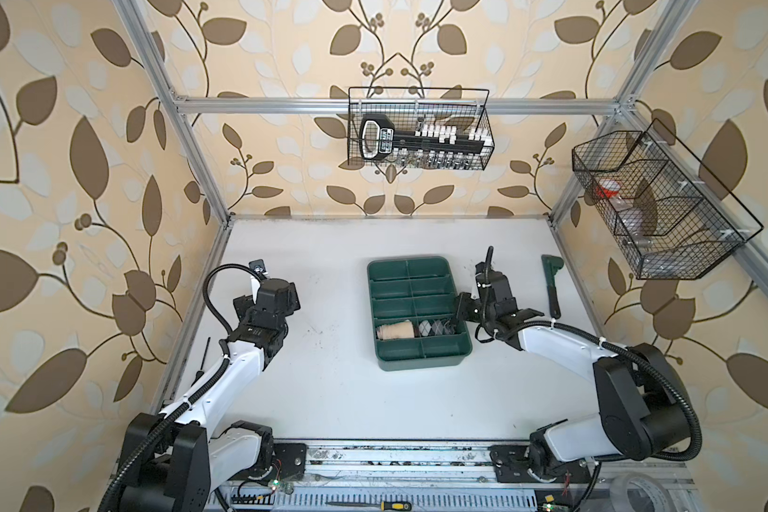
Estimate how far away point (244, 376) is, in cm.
55.1
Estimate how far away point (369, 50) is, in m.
0.842
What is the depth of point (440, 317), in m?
0.907
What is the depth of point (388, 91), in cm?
92.2
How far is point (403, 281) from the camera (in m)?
0.983
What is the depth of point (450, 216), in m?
1.237
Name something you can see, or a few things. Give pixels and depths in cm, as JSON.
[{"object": "black socket set holder", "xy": [379, 137], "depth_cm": 84.9}, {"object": "red capped jar", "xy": [608, 188], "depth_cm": 82.0}, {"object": "green handled tool", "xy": [550, 264], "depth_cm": 108.1}, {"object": "yellow black handled knife", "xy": [395, 505], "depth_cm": 69.7}, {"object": "clear tape roll", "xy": [642, 502], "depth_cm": 70.9}]
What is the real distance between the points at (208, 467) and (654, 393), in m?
0.605
